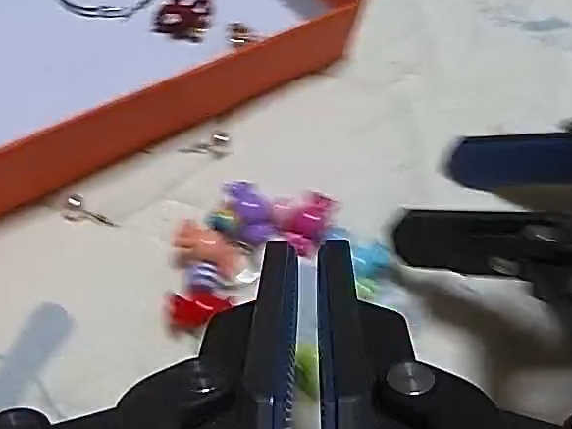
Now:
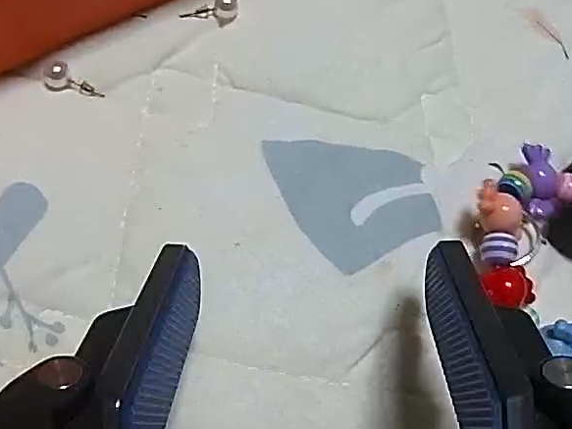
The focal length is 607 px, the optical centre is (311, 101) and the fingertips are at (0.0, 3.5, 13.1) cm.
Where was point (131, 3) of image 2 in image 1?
[136, 140]
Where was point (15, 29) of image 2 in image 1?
[36, 170]
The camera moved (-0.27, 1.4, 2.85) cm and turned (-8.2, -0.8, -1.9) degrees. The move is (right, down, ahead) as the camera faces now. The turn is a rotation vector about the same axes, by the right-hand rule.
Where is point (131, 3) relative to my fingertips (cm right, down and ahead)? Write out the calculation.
In image 1: (136, 140)
Lens distortion: too large to triangulate
Depth ≈ 19.5 cm
Right of the camera ≈ -6.0 cm
Down from the camera ≈ -3.3 cm
From the fingertips = (right, down, depth) − fingertips = (-6.0, -3.3, 19.5) − (0.0, 3.5, 13.1) = (-6.0, -6.8, 6.4) cm
Would the fingertips close on that exact spot? no
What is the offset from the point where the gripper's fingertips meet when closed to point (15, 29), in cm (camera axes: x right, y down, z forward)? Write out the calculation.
In image 1: (36, 170)
Lens distortion: too large to triangulate
Depth ≈ 16.6 cm
Right of the camera ≈ -8.9 cm
Down from the camera ≈ -2.2 cm
From the fingertips = (right, down, depth) − fingertips = (-8.9, -2.2, 16.6) − (0.0, 3.5, 13.1) = (-8.9, -5.7, 3.5) cm
Would the fingertips close on that exact spot? no
